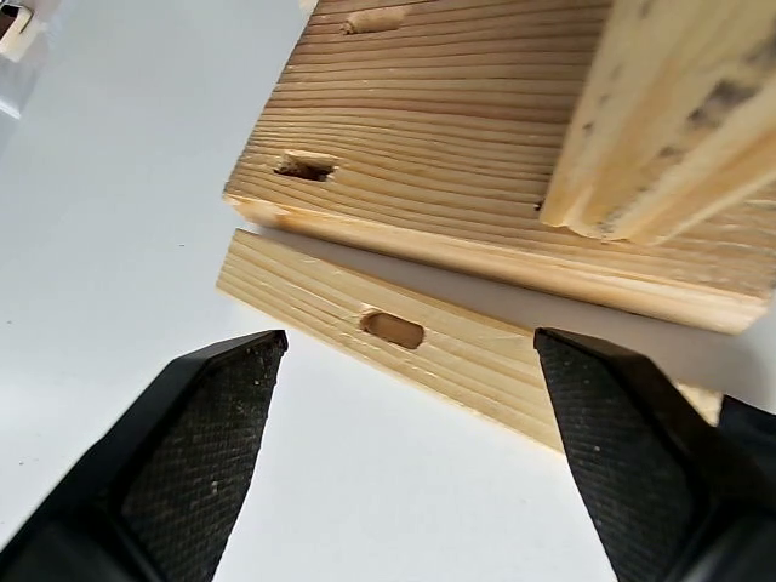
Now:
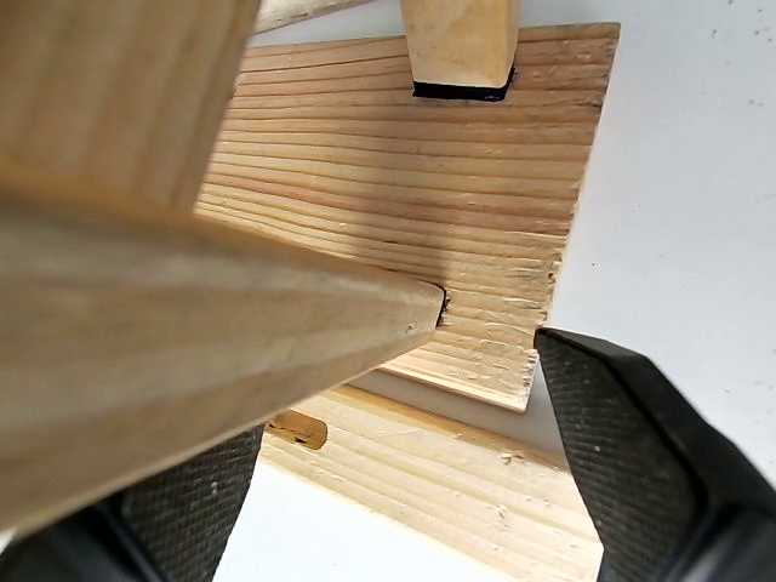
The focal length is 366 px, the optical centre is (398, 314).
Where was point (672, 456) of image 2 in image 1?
on the gripper
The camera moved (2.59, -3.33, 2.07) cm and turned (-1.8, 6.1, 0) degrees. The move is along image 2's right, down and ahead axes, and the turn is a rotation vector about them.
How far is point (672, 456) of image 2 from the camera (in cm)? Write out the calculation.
Same point in image 1: it moves with the camera, so can't triangulate
Estimated depth ~ 5.3 cm
